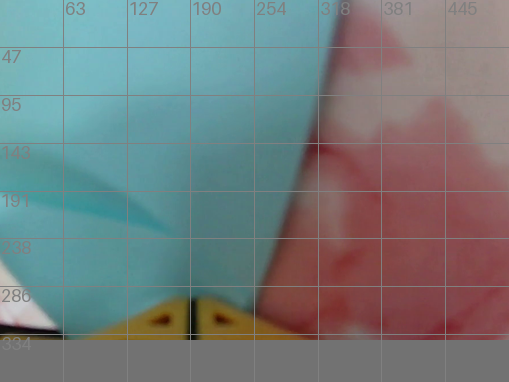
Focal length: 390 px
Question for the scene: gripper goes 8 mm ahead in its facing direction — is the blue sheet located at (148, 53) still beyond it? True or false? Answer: True.
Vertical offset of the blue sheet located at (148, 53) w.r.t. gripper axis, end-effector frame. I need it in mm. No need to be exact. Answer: 63 mm up.
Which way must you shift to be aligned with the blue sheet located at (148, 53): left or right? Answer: Left.
